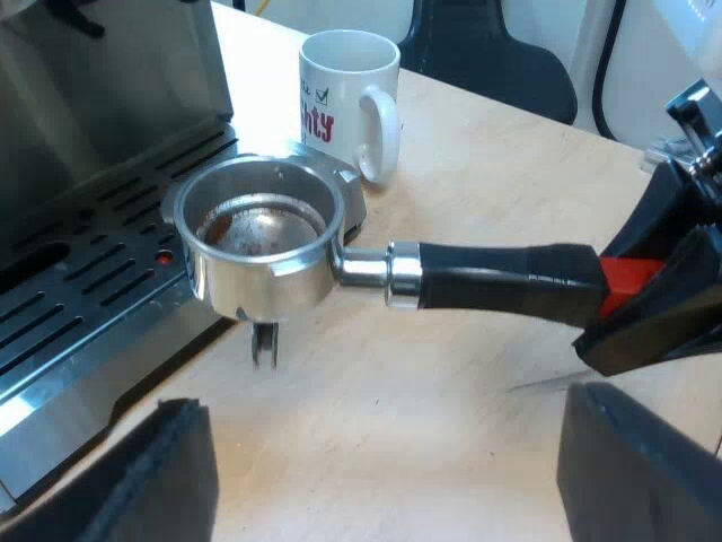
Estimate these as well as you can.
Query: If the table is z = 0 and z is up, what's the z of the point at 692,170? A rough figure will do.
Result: approximately 19 centimetres
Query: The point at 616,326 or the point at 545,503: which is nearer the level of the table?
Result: the point at 545,503
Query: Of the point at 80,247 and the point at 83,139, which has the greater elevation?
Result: the point at 83,139
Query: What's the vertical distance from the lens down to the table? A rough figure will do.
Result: approximately 32 centimetres
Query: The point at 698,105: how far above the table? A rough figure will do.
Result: approximately 21 centimetres
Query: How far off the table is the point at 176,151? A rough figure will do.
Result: approximately 6 centimetres
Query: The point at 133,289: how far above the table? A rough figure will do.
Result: approximately 6 centimetres
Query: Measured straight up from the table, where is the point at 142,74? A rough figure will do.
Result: approximately 11 centimetres
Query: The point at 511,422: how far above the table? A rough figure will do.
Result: approximately 0 centimetres
